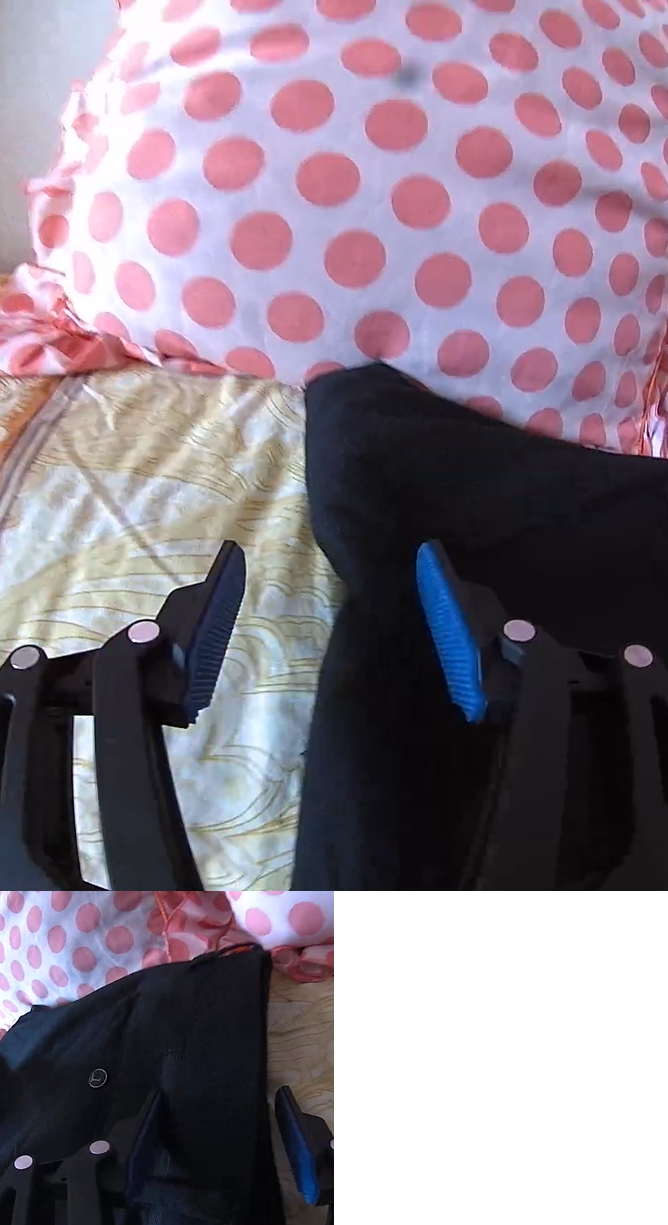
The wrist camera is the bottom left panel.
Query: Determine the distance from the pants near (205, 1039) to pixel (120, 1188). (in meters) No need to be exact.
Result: About 0.09 m.
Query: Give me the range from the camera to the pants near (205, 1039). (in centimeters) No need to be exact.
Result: About 14 cm.
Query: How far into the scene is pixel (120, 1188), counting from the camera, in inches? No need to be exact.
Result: About 3 in.
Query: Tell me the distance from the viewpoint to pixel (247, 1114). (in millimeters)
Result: About 106 mm.
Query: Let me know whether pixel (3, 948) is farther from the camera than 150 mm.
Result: Yes.
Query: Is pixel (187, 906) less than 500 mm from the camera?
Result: Yes.
